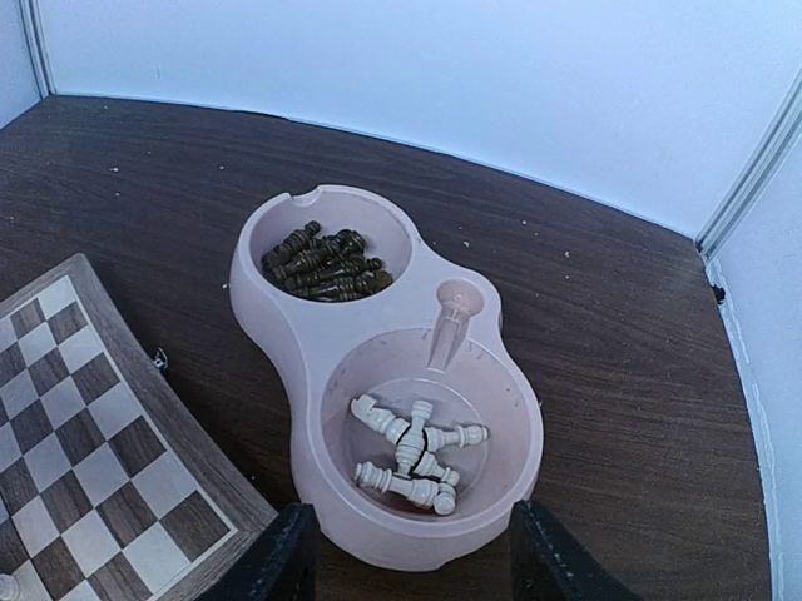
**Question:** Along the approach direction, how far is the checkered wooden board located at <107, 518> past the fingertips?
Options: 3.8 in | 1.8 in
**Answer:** 1.8 in

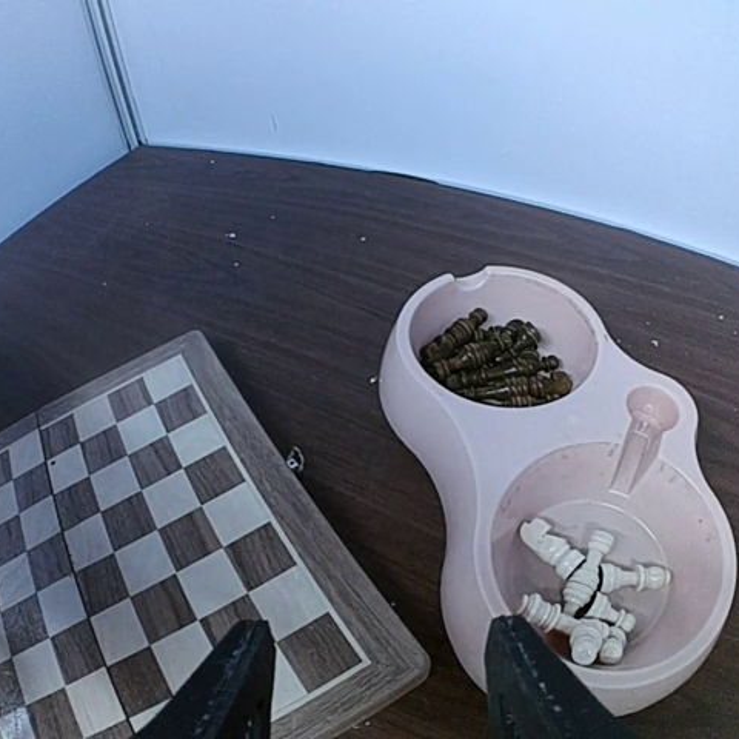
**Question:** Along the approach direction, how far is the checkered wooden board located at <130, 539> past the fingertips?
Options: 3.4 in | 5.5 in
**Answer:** 5.5 in

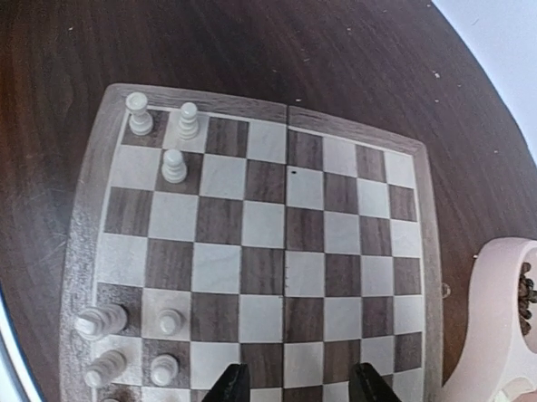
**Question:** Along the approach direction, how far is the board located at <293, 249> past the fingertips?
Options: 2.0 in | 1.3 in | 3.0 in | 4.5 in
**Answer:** 4.5 in

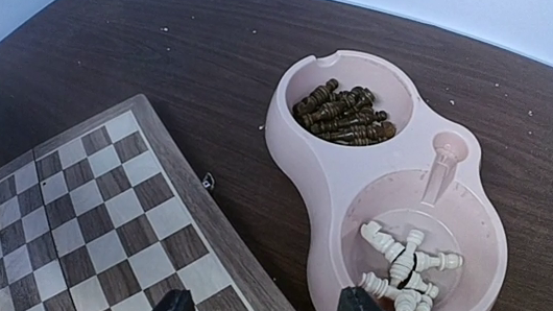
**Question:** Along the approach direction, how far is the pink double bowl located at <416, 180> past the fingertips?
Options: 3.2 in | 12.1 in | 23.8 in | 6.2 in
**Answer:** 6.2 in

